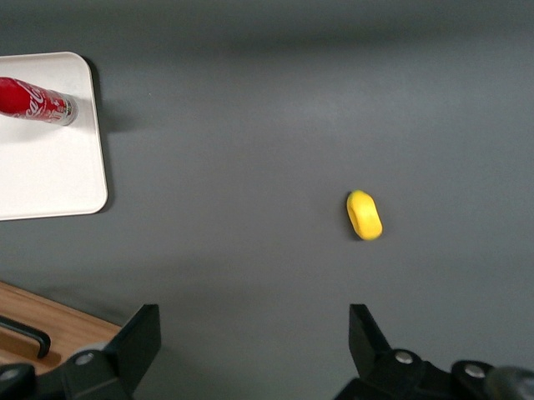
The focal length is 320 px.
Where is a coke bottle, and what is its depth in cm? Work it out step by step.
Pixel: (36, 101)
Opposite edges: (34, 119), (40, 87)
Span in the image = √((40 − 34)² + (119 − 87)²) = 33 px
Physical span ≈ 4.6 cm
Distance from the camera = focal length × physical span / span in the image = 320 × 4.6 / 33 = 44.6 cm
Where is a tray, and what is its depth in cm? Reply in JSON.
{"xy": [50, 174], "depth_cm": 54.1}
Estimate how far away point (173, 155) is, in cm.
54.3
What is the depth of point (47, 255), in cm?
55.8
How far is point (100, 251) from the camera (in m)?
0.56
